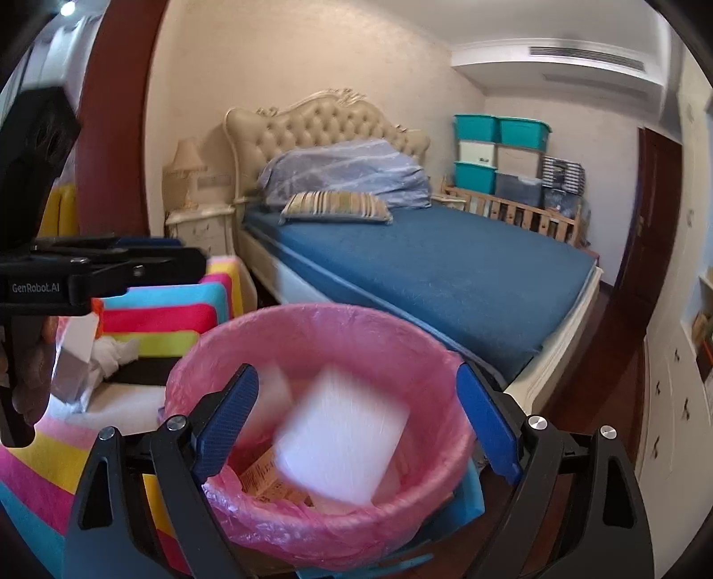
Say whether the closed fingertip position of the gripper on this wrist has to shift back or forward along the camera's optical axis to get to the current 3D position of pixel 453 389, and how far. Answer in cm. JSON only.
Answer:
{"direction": "forward", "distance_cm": 7.8}

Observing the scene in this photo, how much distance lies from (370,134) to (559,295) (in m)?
2.129

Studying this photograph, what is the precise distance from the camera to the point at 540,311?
0.629 m

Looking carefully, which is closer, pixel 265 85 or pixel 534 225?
pixel 265 85

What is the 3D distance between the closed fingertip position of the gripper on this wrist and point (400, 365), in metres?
0.158

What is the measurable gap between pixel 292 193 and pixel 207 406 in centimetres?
167.2

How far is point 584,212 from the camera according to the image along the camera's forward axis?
2.318 meters

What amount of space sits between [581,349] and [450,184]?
252.0cm

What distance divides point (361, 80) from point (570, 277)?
2.389m

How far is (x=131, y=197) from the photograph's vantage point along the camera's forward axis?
61.2cm

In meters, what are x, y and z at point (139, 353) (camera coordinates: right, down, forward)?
(-0.240, 0.064, 0.225)

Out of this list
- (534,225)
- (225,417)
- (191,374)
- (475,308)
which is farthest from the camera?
(534,225)

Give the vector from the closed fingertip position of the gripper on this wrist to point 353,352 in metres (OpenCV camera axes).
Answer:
(-0.007, 0.028, 0.177)

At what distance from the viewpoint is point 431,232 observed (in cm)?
125.8

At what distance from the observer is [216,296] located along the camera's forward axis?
0.355 metres

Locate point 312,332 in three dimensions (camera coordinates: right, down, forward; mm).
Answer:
(-51, 41, 299)

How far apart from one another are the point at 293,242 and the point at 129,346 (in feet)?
3.281

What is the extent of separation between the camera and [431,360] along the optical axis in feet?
0.799

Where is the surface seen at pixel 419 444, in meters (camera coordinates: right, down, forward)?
(0.061, 0.151, 0.244)

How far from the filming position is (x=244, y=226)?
72.29 inches

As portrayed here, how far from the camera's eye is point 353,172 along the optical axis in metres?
1.712

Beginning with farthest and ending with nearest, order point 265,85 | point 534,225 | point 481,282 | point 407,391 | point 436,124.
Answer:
point 436,124 > point 534,225 > point 265,85 > point 481,282 > point 407,391

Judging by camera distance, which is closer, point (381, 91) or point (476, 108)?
point (381, 91)

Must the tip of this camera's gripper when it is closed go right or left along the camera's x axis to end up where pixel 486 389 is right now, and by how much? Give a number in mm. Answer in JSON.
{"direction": "right", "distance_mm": 46}

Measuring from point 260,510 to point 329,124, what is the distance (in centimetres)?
239.3

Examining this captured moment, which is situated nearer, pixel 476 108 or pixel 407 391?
pixel 407 391

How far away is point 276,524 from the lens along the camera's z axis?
3.71 inches
